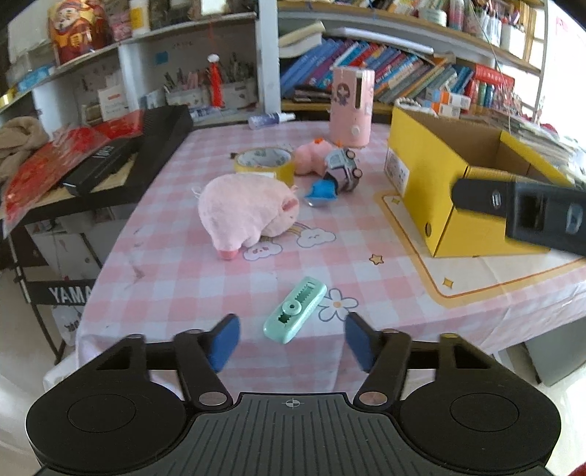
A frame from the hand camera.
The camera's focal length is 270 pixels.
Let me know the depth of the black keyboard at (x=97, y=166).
Maybe 40.2 cm.
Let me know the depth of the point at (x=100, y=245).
Maybe 94.4 cm.
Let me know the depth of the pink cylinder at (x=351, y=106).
Maybe 45.8 cm.
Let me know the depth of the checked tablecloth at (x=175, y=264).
Maybe 28.6 cm.
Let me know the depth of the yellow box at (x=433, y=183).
Maybe 28.1 cm.
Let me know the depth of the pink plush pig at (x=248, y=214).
Maybe 26.9 cm.
